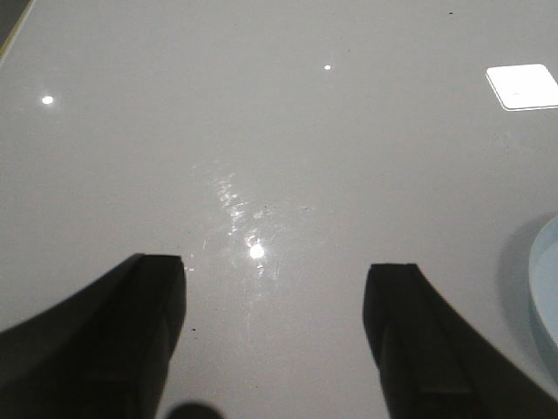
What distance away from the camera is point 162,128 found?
0.49 m

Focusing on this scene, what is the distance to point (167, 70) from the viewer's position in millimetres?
556

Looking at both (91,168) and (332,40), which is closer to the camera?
(91,168)

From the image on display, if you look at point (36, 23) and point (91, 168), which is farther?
point (36, 23)

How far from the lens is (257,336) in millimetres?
337

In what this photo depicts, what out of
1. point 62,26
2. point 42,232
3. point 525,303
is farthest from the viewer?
point 62,26

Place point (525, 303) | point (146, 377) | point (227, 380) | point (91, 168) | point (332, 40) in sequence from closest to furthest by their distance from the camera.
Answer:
point (146, 377) < point (227, 380) < point (525, 303) < point (91, 168) < point (332, 40)

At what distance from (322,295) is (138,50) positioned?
42.9cm

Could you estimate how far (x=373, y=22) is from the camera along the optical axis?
0.59m

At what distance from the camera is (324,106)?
19.53 inches

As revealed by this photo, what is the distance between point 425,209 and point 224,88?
0.916 feet

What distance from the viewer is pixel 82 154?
47.2 centimetres

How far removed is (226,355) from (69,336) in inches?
10.79

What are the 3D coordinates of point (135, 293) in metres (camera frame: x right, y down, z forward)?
(-0.031, 0.022, 0.093)

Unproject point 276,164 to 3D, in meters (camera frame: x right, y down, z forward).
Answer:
(-0.003, -0.027, 0.445)

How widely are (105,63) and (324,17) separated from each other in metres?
0.31

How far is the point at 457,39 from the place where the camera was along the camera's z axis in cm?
55.9

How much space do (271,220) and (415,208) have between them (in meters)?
0.14

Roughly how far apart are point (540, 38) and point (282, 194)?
406 mm

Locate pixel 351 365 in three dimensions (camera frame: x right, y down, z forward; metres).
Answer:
(0.054, 0.130, 0.320)

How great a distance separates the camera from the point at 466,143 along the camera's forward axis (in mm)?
448

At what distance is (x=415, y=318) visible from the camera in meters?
0.09

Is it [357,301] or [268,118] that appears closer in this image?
[357,301]
